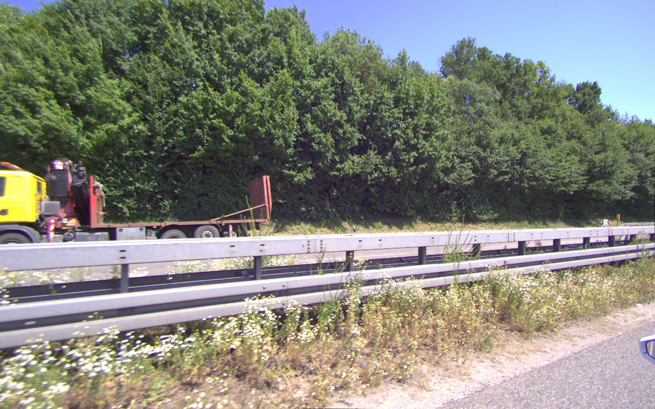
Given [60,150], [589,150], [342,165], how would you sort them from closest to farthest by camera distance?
[60,150] < [342,165] < [589,150]

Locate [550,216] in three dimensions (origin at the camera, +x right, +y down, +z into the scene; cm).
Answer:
(3217, 132, 4912)

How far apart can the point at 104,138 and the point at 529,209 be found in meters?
48.7

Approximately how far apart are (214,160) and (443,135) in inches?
831

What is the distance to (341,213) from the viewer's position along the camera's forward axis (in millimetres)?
30678

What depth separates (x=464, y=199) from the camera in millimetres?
38192

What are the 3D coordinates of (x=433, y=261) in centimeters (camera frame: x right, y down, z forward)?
(169, 85, 545)

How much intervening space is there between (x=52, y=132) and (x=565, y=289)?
2418cm

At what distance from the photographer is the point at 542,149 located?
42469mm

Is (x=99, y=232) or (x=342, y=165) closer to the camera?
(x=99, y=232)

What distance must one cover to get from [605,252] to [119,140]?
24136 millimetres

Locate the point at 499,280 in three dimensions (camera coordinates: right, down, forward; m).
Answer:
(2.38, 0.99, 4.72)

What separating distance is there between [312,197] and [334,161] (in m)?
3.54

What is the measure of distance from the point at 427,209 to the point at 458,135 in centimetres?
824

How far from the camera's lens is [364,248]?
4.45 meters

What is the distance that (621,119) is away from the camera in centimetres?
7146

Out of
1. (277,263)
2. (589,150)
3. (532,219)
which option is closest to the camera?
(277,263)

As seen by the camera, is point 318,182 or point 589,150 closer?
point 318,182

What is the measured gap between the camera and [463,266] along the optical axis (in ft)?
17.0

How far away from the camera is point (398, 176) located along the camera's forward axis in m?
31.3

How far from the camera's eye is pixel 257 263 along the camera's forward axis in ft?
15.1

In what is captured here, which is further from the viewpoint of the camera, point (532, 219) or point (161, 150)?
point (532, 219)

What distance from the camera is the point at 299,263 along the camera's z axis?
15.4 ft
